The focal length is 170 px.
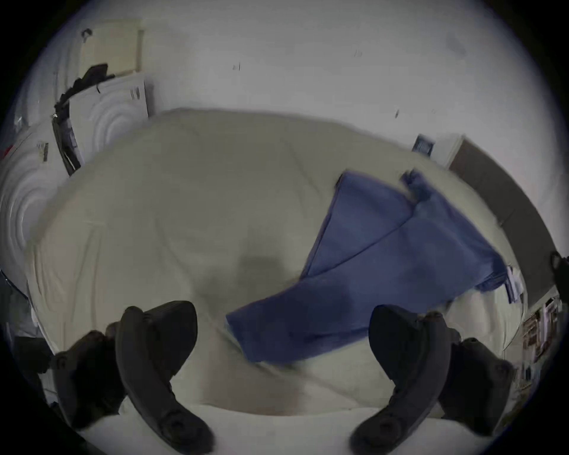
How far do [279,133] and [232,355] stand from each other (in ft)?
1.729

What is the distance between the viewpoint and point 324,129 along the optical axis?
1.938ft

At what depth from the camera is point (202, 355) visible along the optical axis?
0.356 feet

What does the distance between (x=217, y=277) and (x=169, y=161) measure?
0.303m

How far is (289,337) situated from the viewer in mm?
132

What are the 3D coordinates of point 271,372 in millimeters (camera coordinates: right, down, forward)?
(-12, 125, 111)

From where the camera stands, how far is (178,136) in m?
0.397

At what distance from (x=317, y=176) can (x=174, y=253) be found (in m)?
0.269

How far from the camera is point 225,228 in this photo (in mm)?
200

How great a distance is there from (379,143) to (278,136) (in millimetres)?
519

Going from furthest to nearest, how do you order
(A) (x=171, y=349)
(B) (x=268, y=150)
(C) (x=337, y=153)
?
1. (C) (x=337, y=153)
2. (B) (x=268, y=150)
3. (A) (x=171, y=349)

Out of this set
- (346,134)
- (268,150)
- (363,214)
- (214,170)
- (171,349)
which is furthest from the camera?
(346,134)

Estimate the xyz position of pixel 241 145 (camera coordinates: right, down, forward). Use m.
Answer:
(-0.106, -0.201, 0.369)

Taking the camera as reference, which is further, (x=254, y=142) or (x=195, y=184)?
(x=254, y=142)

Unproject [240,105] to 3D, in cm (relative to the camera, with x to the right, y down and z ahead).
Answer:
(-25.8, -72.2, 79.4)

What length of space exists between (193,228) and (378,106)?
1115 millimetres

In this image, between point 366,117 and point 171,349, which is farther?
point 366,117

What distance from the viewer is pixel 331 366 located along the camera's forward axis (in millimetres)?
119

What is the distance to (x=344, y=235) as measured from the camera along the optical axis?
0.698 feet

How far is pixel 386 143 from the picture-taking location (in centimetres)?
69.8

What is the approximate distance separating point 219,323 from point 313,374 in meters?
0.098

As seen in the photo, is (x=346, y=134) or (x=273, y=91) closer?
(x=346, y=134)

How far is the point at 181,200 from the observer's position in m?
0.224
